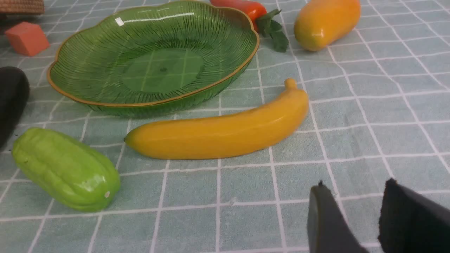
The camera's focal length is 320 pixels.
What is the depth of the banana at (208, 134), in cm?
29.8
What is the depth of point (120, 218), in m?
0.257
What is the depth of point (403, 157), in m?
0.277
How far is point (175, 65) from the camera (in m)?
0.422
